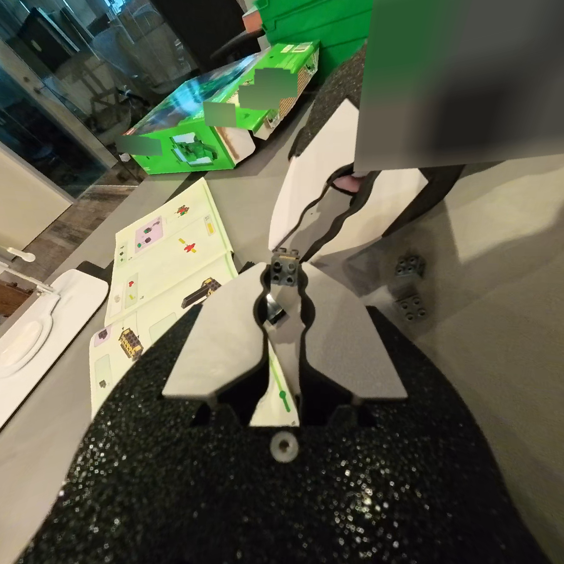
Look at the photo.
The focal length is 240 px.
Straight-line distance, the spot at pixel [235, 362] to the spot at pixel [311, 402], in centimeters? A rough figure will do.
approximately 3 cm
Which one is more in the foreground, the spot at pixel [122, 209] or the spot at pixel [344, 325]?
the spot at pixel [344, 325]
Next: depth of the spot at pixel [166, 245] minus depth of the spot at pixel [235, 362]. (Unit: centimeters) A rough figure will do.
approximately 25 cm
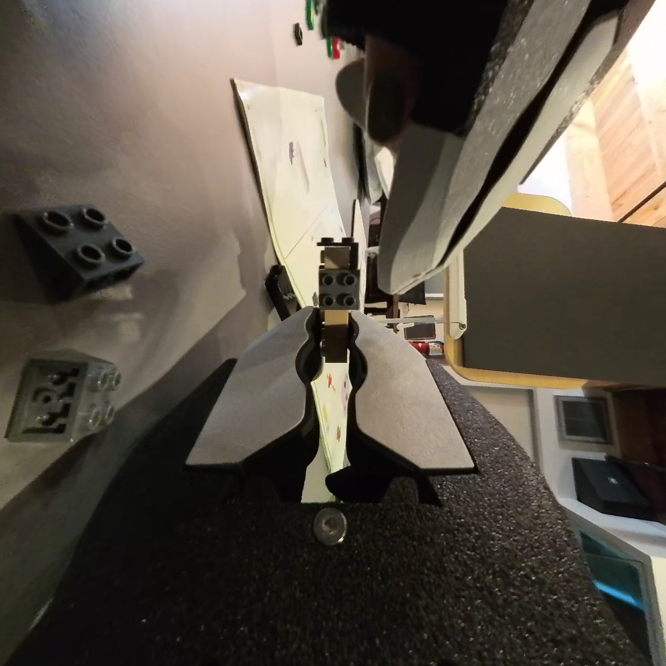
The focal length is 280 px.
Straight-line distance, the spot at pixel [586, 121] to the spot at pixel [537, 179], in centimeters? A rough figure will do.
approximately 110 cm
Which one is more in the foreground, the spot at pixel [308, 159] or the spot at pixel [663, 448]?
the spot at pixel [308, 159]
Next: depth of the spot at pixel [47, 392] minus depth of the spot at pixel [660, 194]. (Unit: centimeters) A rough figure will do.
approximately -282 cm
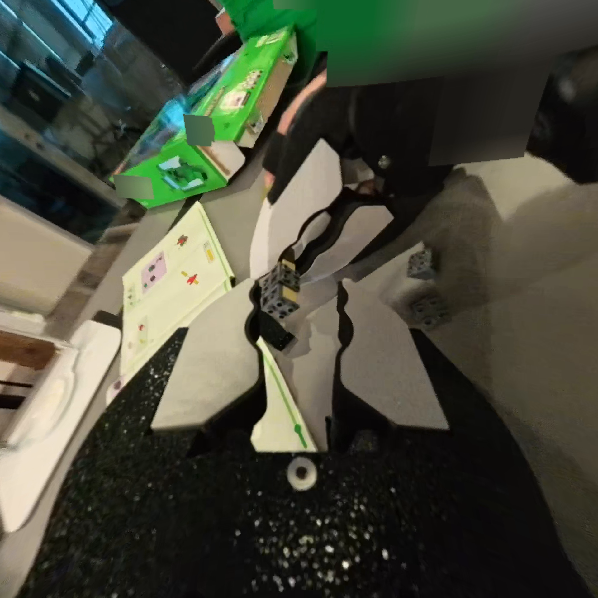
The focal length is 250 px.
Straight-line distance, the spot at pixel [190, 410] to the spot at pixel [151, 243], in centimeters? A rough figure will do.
approximately 43 cm
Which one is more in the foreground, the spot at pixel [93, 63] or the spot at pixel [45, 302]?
the spot at pixel [45, 302]
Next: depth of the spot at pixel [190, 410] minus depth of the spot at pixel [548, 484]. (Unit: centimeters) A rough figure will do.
approximately -3 cm
